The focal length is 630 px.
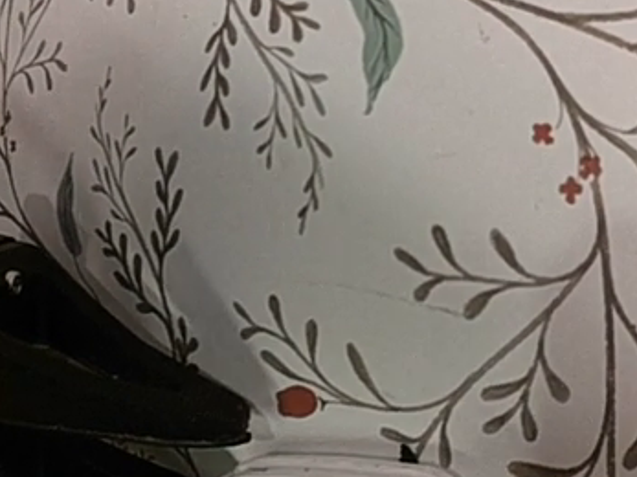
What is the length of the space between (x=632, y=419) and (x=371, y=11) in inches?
3.48

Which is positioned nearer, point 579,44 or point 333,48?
point 579,44

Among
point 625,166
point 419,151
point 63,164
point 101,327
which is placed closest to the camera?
point 625,166

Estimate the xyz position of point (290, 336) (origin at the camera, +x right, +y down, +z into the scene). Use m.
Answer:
(-0.006, 0.020, 0.128)

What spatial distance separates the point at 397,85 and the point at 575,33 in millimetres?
34

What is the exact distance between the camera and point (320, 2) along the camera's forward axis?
0.123m

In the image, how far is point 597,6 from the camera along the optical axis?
0.092 metres

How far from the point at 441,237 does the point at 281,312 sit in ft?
0.127

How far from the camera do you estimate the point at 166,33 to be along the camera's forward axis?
0.486 ft

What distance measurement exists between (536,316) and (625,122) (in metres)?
0.035

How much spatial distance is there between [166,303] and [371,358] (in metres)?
0.057

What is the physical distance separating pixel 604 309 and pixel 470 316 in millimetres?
24

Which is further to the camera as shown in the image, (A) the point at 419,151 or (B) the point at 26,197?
(B) the point at 26,197

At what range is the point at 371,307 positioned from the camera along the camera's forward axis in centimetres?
11.8

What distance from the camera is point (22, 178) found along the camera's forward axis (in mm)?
187

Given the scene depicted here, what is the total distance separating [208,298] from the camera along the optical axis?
5.55 inches

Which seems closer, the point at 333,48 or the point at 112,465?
the point at 333,48

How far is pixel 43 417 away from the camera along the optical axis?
0.109 m

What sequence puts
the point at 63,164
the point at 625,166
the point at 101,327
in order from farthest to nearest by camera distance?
the point at 63,164 → the point at 101,327 → the point at 625,166

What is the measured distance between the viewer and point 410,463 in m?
0.114

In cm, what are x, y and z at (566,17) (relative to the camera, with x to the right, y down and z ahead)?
(4.1, -3.8, 9.5)

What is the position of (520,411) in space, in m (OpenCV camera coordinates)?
(0.034, 0.030, 0.102)

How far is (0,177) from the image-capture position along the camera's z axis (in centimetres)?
19.6
